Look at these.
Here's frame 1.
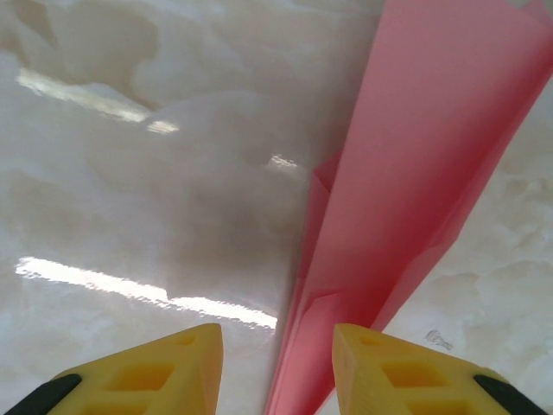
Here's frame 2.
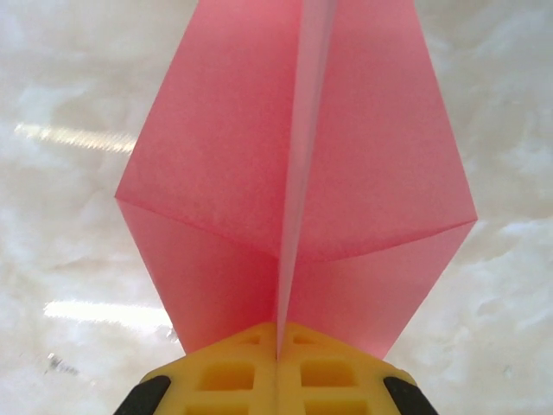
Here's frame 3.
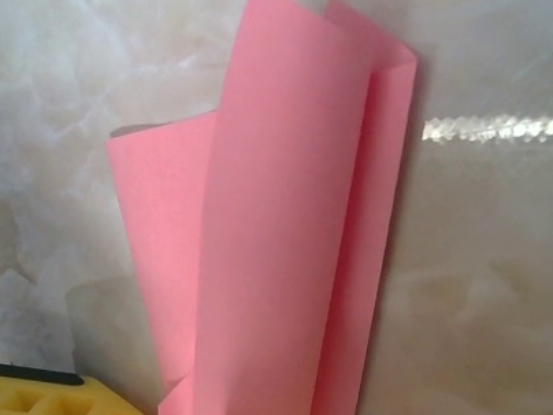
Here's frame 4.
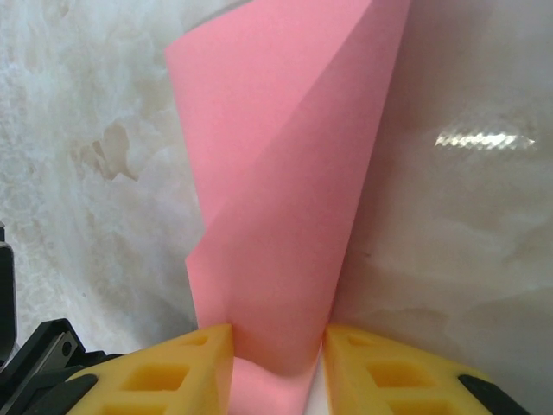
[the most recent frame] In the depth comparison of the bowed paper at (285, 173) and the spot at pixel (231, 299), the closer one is the bowed paper at (285, 173).
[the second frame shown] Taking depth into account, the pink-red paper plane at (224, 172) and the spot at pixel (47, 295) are 9 centimetres apart.
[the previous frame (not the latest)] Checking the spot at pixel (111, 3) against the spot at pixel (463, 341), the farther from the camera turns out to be the spot at pixel (111, 3).
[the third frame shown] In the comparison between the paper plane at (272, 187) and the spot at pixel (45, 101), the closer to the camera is the paper plane at (272, 187).
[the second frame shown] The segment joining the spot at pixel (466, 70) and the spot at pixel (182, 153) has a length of 11 centimetres.
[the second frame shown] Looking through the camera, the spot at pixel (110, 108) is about 12 centimetres away.
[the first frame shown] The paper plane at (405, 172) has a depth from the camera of 12 centimetres.
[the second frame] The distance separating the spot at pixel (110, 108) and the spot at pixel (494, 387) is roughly 21 centimetres.
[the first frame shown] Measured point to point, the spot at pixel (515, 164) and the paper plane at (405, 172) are 5 centimetres apart.
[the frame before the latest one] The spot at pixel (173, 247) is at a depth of 11 centimetres.
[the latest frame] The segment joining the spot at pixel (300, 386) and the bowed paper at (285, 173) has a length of 7 centimetres.
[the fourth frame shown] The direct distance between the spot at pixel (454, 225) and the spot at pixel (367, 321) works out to 3 centimetres.
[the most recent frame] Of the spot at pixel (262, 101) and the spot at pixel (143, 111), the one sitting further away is the spot at pixel (143, 111).
